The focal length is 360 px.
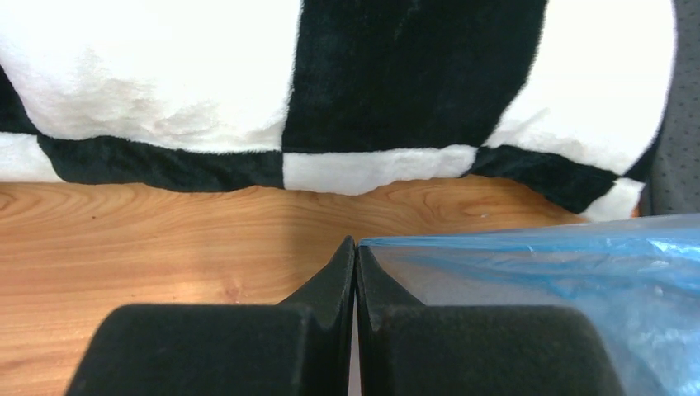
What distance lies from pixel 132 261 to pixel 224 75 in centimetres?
19.8

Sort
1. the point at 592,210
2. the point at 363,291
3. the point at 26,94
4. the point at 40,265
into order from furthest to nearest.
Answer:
1. the point at 592,210
2. the point at 40,265
3. the point at 26,94
4. the point at 363,291

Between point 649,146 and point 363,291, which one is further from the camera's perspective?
point 649,146

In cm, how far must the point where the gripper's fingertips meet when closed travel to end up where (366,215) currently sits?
20.1

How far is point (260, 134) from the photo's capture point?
8.45 inches

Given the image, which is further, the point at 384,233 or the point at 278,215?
the point at 384,233

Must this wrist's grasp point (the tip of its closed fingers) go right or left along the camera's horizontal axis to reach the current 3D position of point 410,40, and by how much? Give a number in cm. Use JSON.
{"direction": "right", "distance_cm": 3.0}

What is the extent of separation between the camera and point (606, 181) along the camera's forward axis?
309 millimetres

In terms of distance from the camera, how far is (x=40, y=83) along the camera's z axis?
0.170m

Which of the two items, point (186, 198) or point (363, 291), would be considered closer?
point (363, 291)

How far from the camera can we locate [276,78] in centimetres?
18.8

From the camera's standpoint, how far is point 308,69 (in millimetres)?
188

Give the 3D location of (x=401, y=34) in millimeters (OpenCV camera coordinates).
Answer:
(24, -90, 191)

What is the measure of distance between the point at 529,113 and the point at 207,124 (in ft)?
0.705

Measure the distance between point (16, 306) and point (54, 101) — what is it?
0.619 feet

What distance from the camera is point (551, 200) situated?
1.084 feet

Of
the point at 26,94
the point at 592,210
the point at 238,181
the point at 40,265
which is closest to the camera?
the point at 26,94

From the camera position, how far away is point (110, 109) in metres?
0.187

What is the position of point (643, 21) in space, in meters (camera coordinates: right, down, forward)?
(0.200, -0.125, 0.246)

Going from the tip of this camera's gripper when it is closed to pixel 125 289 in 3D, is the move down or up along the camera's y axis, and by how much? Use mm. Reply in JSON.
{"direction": "down", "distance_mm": 54}

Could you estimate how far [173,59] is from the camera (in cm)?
17.1

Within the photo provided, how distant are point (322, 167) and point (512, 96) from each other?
0.136 metres

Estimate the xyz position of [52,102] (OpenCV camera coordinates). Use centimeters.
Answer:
(-15.5, -5.0, 18.0)

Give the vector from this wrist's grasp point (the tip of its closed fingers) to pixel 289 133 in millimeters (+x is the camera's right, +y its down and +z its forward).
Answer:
(-40, -60, 68)

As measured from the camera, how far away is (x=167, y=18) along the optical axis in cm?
16.2

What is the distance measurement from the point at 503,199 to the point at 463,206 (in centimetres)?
5.2

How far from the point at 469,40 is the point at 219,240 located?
0.817ft
